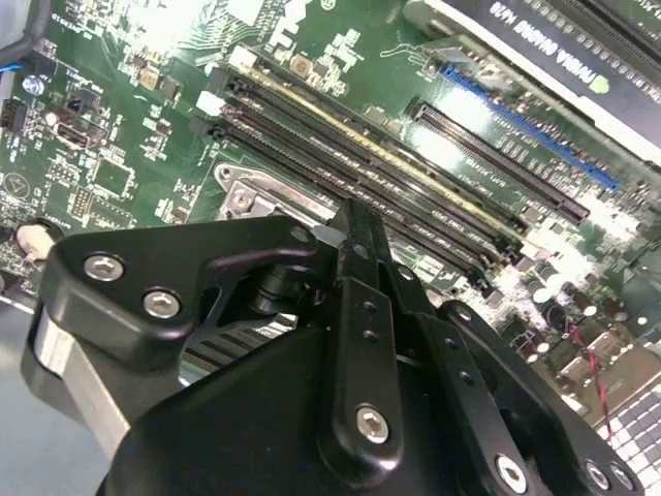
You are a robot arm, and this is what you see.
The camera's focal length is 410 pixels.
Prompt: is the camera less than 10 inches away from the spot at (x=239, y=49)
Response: Yes.

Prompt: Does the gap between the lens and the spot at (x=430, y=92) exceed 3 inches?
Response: Yes.

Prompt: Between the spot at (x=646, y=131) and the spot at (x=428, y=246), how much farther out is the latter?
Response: 3.6 inches.

